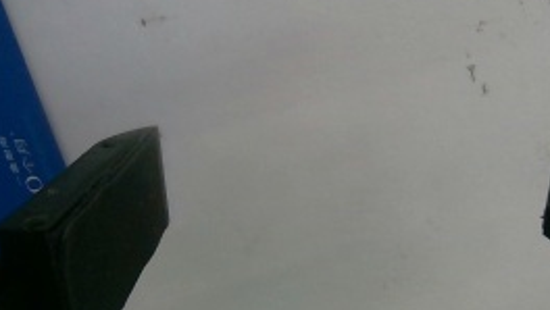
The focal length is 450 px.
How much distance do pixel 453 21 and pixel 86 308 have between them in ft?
0.592

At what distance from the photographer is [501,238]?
0.209m

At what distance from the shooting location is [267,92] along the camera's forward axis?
196mm

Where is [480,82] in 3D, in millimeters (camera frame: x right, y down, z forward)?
(93, -33, 196)

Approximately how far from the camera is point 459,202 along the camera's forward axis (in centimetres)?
20.6

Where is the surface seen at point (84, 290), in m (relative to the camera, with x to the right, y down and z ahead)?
(-0.028, 0.020, 0.071)

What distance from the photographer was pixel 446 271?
212 mm

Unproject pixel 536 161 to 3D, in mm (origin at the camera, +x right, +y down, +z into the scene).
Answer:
(122, 3, 203)

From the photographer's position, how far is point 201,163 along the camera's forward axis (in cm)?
20.1

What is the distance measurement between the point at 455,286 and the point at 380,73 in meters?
0.107

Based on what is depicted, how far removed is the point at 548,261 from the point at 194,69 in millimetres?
189

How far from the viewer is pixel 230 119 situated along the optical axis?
19.7cm

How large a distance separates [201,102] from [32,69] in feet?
0.232

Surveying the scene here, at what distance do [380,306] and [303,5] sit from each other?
0.468ft

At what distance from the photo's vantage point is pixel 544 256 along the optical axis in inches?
8.32

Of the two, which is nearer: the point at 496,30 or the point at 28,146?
the point at 28,146

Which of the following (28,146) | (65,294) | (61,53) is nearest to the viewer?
(65,294)

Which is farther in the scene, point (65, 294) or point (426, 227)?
point (426, 227)

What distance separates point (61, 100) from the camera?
19.5 centimetres

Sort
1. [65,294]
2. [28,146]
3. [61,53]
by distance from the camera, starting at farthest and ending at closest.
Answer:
[61,53], [28,146], [65,294]

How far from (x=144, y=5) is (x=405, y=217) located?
14.8cm

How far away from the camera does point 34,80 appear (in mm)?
193

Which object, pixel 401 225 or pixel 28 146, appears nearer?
pixel 28 146
